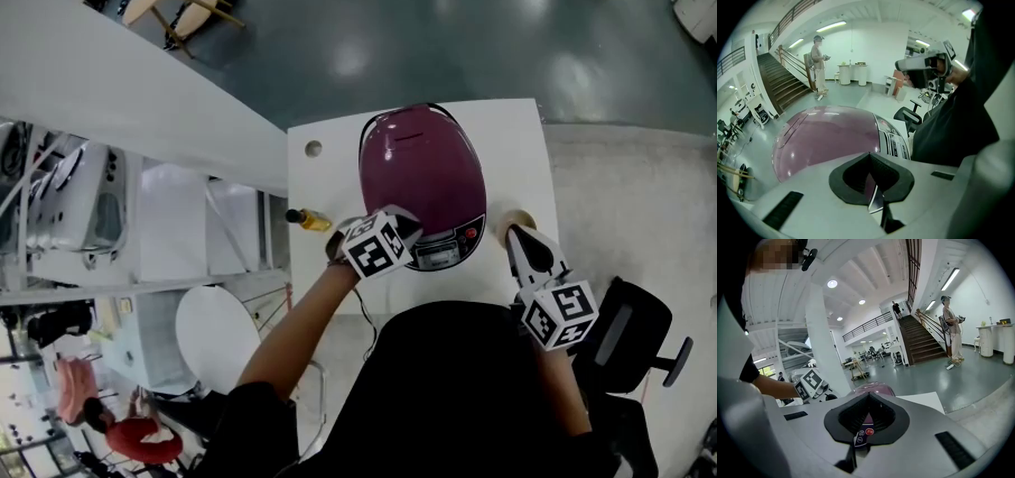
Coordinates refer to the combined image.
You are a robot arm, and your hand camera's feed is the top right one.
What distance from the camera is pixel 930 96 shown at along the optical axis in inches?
102.95

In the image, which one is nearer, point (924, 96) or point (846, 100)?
point (846, 100)

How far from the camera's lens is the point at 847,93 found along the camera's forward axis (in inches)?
76.13

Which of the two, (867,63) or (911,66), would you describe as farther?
(867,63)

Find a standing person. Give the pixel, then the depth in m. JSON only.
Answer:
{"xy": [818, 66], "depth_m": 1.422}

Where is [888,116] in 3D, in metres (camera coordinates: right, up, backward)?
(0.524, 0.034, -1.781)

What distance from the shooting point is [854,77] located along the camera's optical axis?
2.725 m

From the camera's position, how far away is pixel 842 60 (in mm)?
2311

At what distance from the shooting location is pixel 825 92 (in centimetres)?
192.8

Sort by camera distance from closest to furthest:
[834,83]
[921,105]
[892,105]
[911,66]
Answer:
1. [911,66]
2. [921,105]
3. [892,105]
4. [834,83]

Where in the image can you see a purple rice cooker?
[824,140]

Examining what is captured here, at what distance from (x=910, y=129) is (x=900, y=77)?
7.289ft

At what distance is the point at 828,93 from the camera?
1876mm

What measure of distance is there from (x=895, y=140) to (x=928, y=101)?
3881 mm

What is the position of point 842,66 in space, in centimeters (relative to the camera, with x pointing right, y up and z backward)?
(-88.7, 185.4, -208.2)

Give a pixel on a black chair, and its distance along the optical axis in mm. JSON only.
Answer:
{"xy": [908, 116], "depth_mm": 812}

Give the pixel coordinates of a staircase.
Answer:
[782, 86]

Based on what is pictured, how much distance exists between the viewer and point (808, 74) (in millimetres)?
1616

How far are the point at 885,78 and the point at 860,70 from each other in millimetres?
1027

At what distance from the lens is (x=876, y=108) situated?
200.9 centimetres

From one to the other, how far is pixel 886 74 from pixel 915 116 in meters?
2.084
